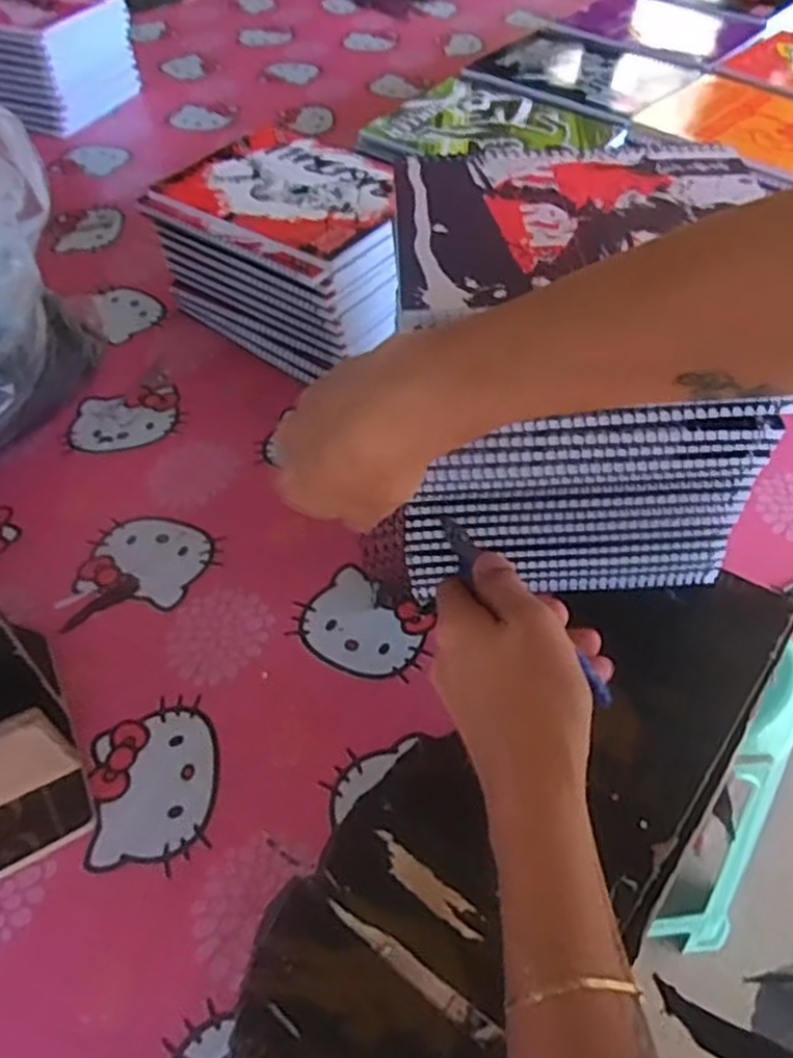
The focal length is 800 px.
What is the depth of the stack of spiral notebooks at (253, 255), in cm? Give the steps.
Edge pixels: (141, 208), (395, 208)
Real span ≈ 22.0 cm
Span in pixels = 395 - 141 = 254 px
Depth = focal length · real span / span in pixels = 800 · 22.0 / 254 = 69.3 cm
